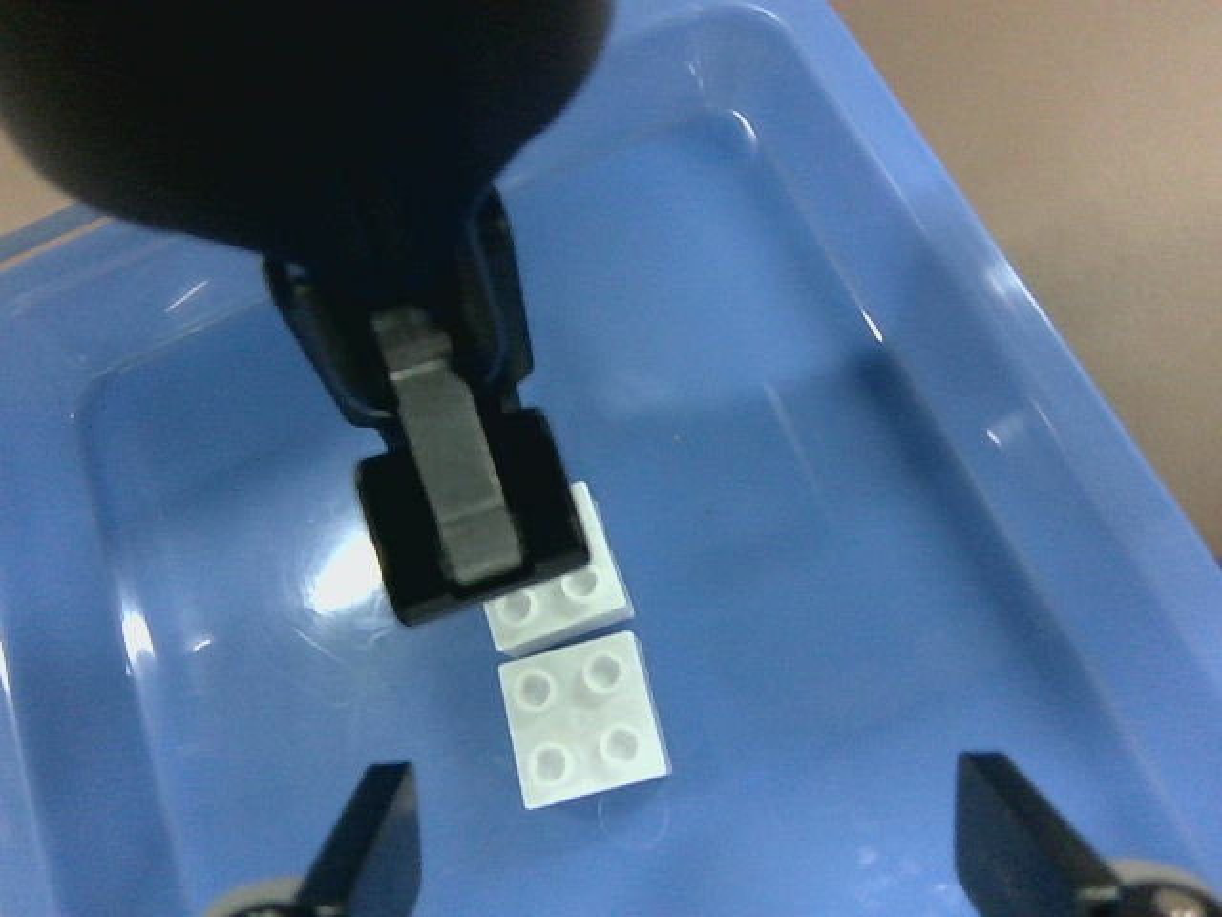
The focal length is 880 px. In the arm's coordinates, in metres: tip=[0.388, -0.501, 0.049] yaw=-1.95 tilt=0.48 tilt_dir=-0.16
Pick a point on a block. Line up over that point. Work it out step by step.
Block: at (579, 702)
Going straight down, the gripper lands at: (693, 788)
Offset right in the image: about -0.023 m
Offset up in the image: about 0.018 m
Image right, in the arm's axes = (cos(yaw), sin(yaw)) = (cos(-1.95), sin(-1.95)) = (-0.370, -0.929)
Image up, in the arm's axes = (-sin(yaw), cos(yaw)) = (0.929, -0.370)
Move = offset right * image right + offset up * image up = -0.023 * (-0.370, -0.929) + 0.018 * (0.929, -0.370) = (0.025, 0.015) m
New position = tip + move = (0.388, -0.501) + (0.025, 0.015) = (0.413, -0.486) m
Distance to move = sqrt(0.025^2 + 0.015^2) = 0.029 m
Already lined up (within 0.02 m)? 0.029 >= 0.02, so no
